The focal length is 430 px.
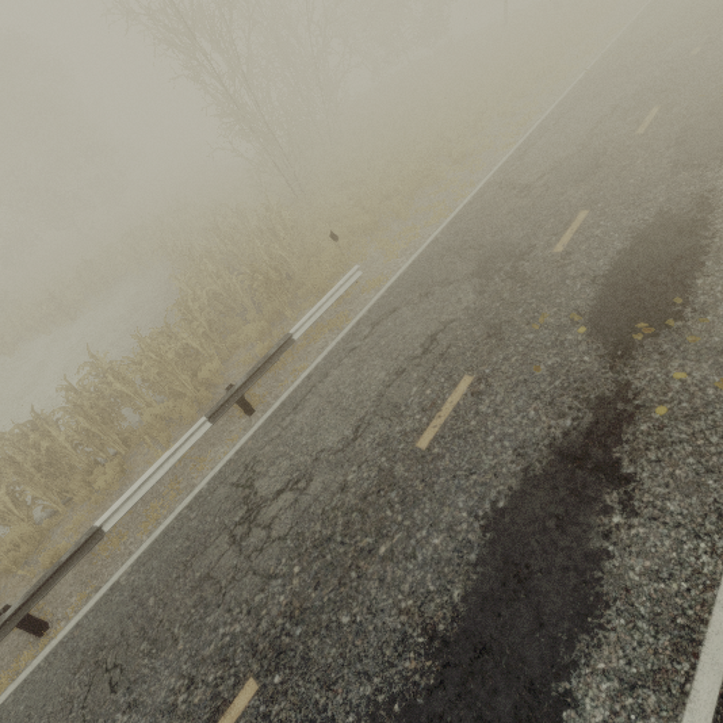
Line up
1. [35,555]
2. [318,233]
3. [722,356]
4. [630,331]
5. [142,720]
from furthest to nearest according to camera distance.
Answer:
[318,233]
[35,555]
[630,331]
[722,356]
[142,720]

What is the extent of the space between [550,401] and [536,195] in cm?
661

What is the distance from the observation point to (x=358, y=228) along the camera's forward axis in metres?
14.7

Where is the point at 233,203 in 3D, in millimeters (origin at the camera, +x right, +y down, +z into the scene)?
(-7299, -9009, 23956)

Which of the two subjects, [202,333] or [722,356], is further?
[202,333]

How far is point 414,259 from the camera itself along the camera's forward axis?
36.6ft

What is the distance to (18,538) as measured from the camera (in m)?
8.97

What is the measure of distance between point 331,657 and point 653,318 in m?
6.45

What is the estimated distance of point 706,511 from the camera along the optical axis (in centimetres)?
477

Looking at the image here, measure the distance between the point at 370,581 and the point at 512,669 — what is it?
1.79m

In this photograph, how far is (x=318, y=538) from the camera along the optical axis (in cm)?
630

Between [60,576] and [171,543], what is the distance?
5.99ft

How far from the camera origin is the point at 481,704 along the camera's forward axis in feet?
14.3

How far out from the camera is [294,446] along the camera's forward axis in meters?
7.92

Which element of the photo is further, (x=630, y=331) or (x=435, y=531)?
(x=630, y=331)

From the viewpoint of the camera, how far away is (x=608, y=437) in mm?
5685

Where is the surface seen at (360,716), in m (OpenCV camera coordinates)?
(-0.02, 3.62, 4.64)

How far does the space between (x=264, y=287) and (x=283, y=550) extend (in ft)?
23.0

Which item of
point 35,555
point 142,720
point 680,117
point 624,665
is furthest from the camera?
point 680,117

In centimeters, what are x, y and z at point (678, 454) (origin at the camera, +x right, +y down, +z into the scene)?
(371, 107, 525)

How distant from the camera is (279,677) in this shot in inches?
205

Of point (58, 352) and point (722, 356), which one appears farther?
point (58, 352)

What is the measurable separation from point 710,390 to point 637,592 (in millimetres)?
2779
